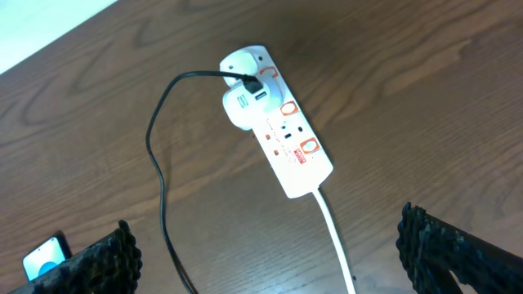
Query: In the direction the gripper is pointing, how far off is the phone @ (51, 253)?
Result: 214mm.
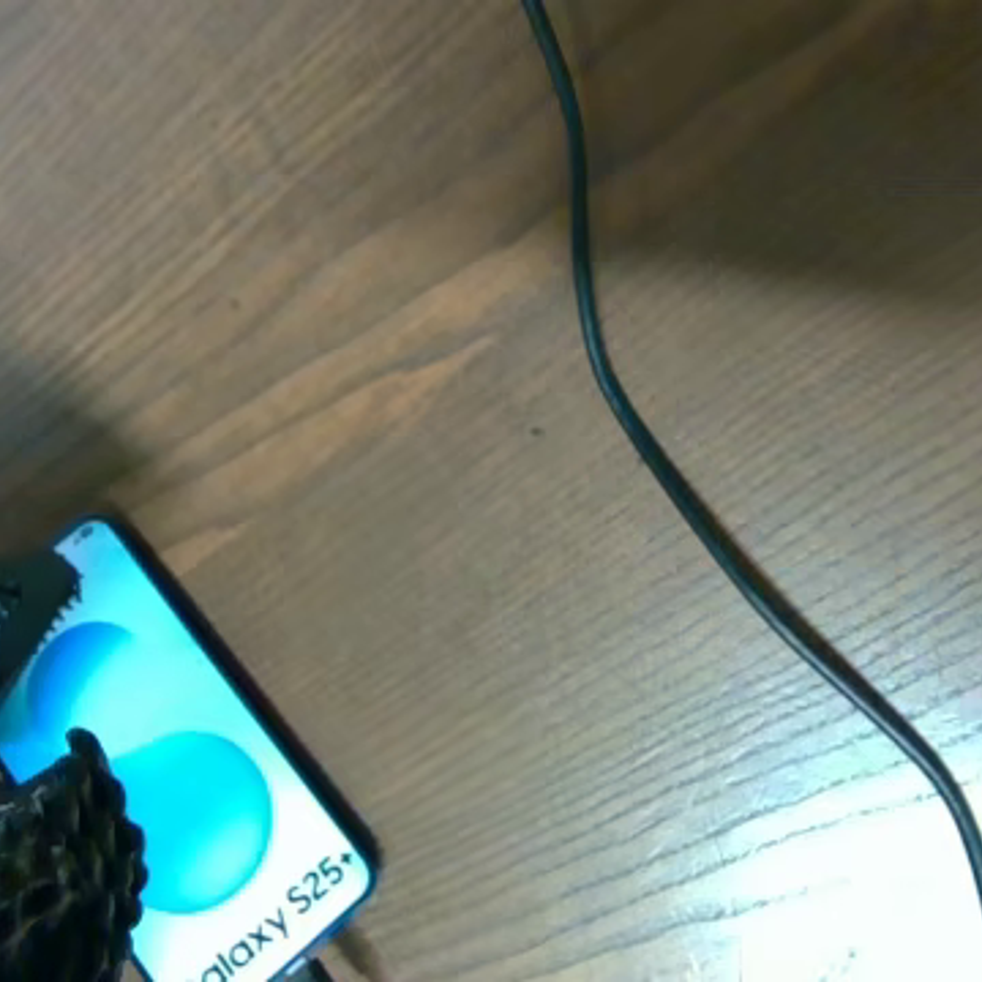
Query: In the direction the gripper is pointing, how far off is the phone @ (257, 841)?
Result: 137mm.
